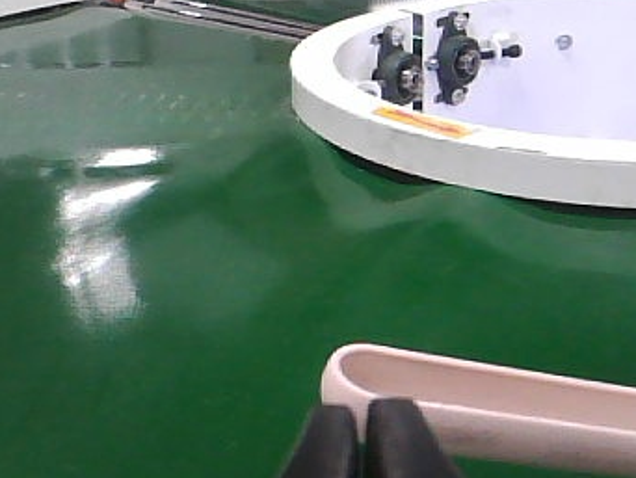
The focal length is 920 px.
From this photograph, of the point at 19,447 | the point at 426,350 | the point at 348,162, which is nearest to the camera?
the point at 19,447

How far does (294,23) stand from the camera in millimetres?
1164

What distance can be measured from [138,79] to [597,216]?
51.4 cm

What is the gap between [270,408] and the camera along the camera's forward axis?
1.334 feet

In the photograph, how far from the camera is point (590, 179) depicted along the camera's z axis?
0.57 metres

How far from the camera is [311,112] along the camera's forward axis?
726 mm

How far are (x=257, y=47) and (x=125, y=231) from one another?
19.67 inches

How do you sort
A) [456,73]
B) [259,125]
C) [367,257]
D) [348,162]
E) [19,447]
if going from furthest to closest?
[456,73], [259,125], [348,162], [367,257], [19,447]

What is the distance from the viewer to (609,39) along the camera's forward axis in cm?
109.3

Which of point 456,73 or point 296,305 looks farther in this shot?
point 456,73

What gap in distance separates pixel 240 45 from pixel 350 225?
0.53 m

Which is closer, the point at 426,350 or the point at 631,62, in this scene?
the point at 426,350

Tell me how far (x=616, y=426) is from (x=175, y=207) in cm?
39.8

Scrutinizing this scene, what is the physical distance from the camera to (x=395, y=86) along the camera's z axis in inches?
37.68

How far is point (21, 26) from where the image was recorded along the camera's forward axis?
1170mm

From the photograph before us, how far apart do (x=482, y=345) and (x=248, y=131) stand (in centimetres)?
36.7

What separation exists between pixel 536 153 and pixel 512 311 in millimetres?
145

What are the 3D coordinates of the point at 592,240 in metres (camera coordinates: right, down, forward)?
(0.163, 0.001, 0.541)

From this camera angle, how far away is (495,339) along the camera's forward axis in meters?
0.45

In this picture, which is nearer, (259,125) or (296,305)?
(296,305)

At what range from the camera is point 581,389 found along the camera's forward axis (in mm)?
274

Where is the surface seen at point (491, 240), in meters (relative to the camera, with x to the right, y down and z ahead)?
(0.104, 0.001, 0.548)

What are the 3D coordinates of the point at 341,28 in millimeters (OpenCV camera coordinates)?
(23, -212, 928)
